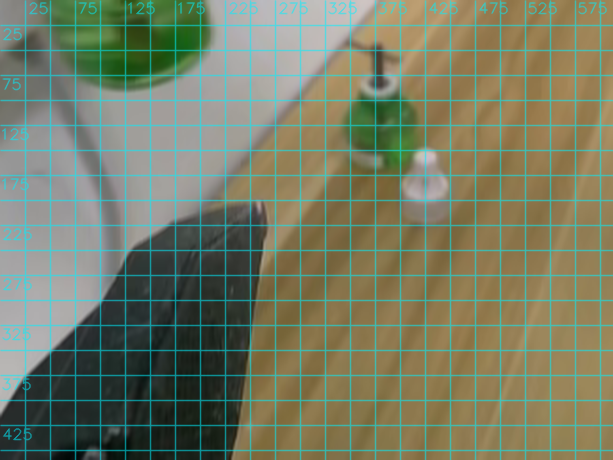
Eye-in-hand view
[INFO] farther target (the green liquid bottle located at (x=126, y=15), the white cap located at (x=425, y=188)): the white cap
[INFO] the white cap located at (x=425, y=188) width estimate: 27 millimetres
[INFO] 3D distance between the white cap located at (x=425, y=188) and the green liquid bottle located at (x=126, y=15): 233 millimetres
